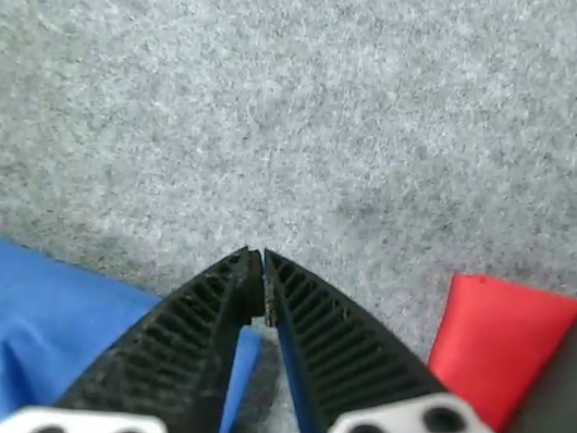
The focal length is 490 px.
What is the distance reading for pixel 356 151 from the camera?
158 mm

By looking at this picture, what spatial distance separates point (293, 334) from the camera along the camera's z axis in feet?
0.342

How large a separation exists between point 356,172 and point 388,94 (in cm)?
2.7

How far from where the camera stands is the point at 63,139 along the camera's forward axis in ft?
0.523

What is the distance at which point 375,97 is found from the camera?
15.5 cm

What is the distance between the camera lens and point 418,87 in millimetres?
155

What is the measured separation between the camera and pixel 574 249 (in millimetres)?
159

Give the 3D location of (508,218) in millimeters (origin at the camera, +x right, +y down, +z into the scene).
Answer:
(71, 0, 159)

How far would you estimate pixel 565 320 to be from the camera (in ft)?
0.492

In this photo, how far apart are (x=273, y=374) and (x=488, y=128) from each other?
0.106m

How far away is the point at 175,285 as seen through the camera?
0.164 meters

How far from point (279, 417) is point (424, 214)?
8.2 centimetres

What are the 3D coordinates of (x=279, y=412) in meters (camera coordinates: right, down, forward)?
(-0.003, 0.065, 0.168)

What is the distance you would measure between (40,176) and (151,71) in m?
0.050
